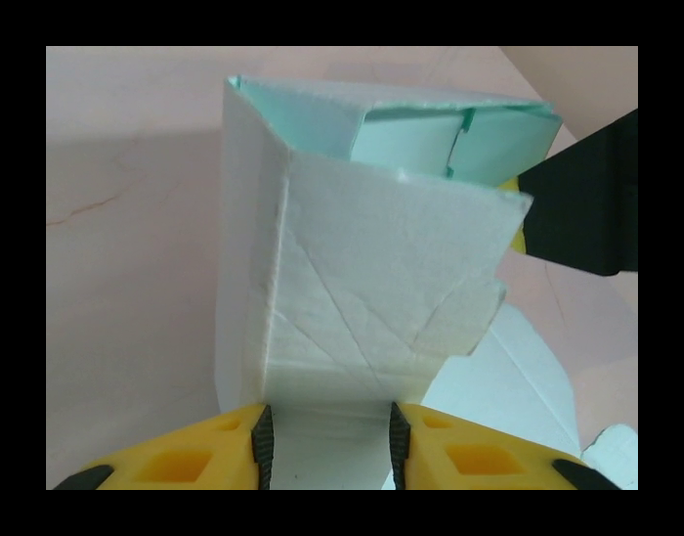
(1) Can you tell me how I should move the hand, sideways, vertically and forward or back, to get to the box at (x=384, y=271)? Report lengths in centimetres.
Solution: Right by 1.0 cm, then up by 4.1 cm, then back by 0.2 cm.
